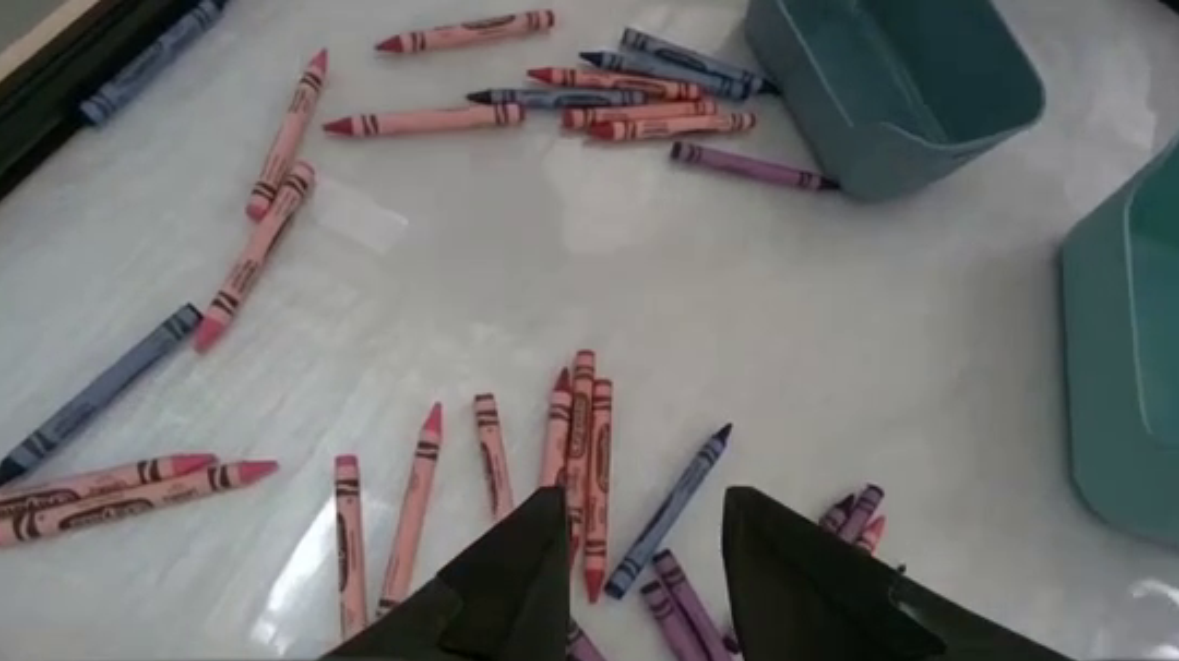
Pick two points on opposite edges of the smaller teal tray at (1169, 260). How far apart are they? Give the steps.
Physical size ≈ 20.1 cm
Opposite edges: (1166, 149), (1166, 542)
Size in the image = 542 − 149 = 393 px
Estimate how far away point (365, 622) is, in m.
0.252
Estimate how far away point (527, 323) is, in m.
0.309
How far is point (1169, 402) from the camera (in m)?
0.386
